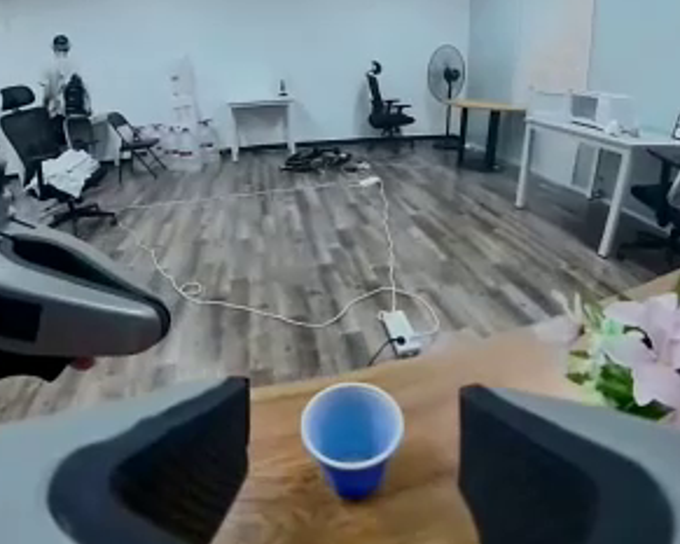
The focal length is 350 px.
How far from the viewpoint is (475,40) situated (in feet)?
13.184

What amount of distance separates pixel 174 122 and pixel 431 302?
387.5cm

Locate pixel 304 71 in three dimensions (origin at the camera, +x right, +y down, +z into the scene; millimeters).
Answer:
(-475, -2610, 4119)

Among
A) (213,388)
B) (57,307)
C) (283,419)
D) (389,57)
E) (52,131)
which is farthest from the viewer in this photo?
(389,57)

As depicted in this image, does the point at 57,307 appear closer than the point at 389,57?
Yes

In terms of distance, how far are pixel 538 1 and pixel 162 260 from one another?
4435mm

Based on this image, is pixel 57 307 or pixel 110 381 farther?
pixel 110 381

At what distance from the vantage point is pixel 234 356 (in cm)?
147.4

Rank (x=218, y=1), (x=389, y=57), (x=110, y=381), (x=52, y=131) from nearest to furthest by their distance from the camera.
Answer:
(x=110, y=381)
(x=52, y=131)
(x=218, y=1)
(x=389, y=57)

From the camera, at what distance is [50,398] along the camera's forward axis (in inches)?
46.57

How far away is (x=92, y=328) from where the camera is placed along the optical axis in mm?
139

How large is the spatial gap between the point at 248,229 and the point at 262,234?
14.4 centimetres

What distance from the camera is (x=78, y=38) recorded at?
330.4 centimetres

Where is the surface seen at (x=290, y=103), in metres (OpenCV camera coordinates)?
(-0.657, -2.185, 4.242)

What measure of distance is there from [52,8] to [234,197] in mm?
3816

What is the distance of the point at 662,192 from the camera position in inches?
63.83

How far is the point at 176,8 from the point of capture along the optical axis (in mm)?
3427

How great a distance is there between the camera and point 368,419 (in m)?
0.295

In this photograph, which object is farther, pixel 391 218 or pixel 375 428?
pixel 391 218

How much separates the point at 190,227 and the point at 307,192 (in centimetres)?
111.8

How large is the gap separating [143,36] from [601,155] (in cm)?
539.3

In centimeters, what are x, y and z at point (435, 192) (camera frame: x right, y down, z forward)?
(88.9, -72.1, 312.5)

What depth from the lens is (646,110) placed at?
2159mm
